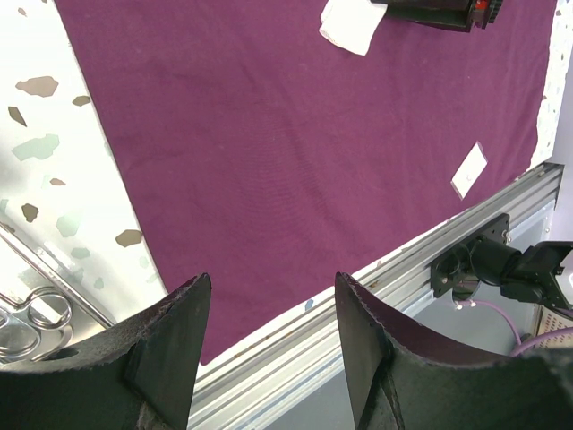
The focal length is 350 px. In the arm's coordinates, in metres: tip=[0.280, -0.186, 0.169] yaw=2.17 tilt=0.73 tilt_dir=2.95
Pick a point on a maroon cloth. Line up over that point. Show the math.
Maroon cloth: pixel (275, 150)
Spot straight below the gripper: (172, 190)
Gap right in the image ≈ 0.093 m
Gap up in the image ≈ 0.023 m
Image right, in the arm's axes = (cos(yaw), sin(yaw)) = (cos(2.17), sin(2.17)) = (-0.564, 0.826)
Image up, in the arm's axes = (-sin(yaw), cos(yaw)) = (-0.826, -0.564)
Move = gap right × image right + gap up × image up = 0.093 × (-0.564, 0.826) + 0.023 × (-0.826, -0.564) = (-0.071, 0.064) m
Target = tip + move = (0.280, -0.186) + (-0.071, 0.064) = (0.209, -0.122) m
Length of the move = √((-0.071)² + 0.064²) = 0.096 m
Lined up before moving (within 0.02 m)? 0.096 ≥ 0.02, so no
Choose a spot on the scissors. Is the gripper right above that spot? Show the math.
Scissors: pixel (30, 315)
Spot straight below the gripper: (172, 190)
Gap right in the image ≈ -0.107 m
Gap up in the image ≈ -0.076 m
Image right, in the arm's axes = (cos(yaw), sin(yaw)) = (cos(2.17), sin(2.17)) = (-0.564, 0.826)
Image up, in the arm's axes = (-sin(yaw), cos(yaw)) = (-0.826, -0.564)
Move = gap right × image right + gap up × image up = -0.107 × (-0.564, 0.826) + (-0.076) × (-0.826, -0.564) = (0.123, -0.046) m
Target = tip + move = (0.280, -0.186) + (0.123, -0.046) = (0.403, -0.232) m
Length of the move = √(0.123² + (-0.046)²) = 0.131 m
Lined up (within 0.02 m)? 0.131 ≥ 0.02, so no
